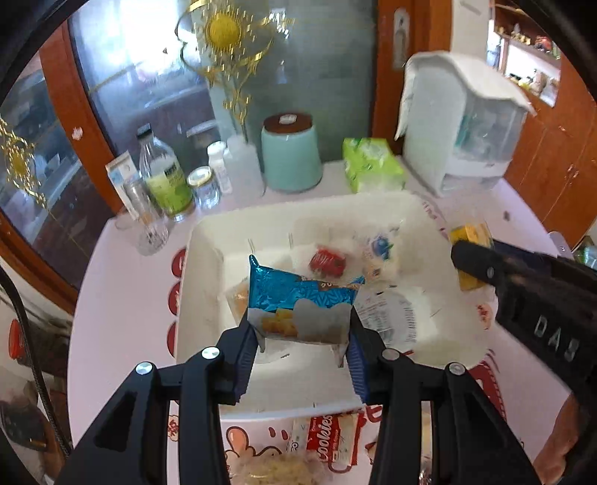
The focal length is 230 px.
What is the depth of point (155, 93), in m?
0.298
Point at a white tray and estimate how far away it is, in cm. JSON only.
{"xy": [202, 254], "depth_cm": 29.0}
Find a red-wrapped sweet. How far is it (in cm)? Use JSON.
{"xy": [328, 261], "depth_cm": 30.3}
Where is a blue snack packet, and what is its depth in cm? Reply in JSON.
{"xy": [299, 299], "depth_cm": 10.0}
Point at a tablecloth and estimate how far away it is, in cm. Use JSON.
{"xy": [123, 299], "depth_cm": 32.3}
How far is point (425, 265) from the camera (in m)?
0.284
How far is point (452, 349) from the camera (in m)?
0.221
